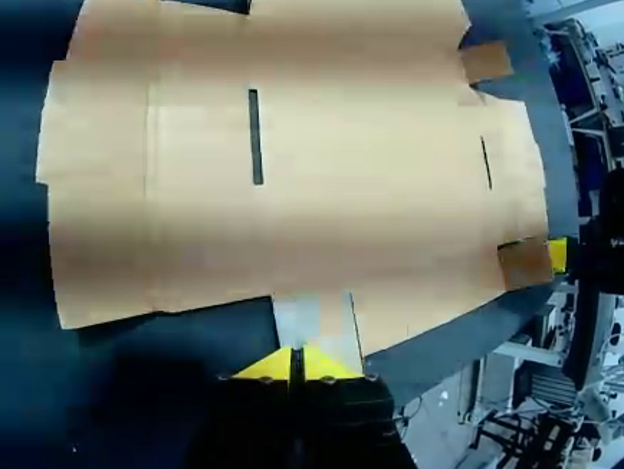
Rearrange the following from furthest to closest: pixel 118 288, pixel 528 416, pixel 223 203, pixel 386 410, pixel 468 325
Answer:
pixel 528 416 → pixel 468 325 → pixel 223 203 → pixel 118 288 → pixel 386 410

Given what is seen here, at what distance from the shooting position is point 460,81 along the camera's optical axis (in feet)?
0.679

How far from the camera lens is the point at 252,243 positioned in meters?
0.122

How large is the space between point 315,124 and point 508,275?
0.647 ft

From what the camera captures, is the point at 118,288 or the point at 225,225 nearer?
the point at 118,288

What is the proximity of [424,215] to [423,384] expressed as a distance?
0.112m

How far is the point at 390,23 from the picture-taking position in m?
0.170

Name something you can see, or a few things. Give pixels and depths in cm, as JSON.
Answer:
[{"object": "box", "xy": [296, 144], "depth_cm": 13.2}]

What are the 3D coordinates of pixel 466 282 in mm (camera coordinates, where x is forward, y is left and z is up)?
(191, -108, -33)

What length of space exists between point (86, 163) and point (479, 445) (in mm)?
2651

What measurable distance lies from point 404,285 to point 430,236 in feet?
0.117

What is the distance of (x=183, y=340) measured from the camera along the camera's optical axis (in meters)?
0.107

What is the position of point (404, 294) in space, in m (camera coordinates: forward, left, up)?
(0.161, -0.052, -0.033)

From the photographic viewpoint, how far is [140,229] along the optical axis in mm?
101

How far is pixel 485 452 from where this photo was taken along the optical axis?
62.74 inches

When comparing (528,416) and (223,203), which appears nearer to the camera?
(223,203)

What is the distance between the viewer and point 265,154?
12.5 centimetres

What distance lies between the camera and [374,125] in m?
0.155
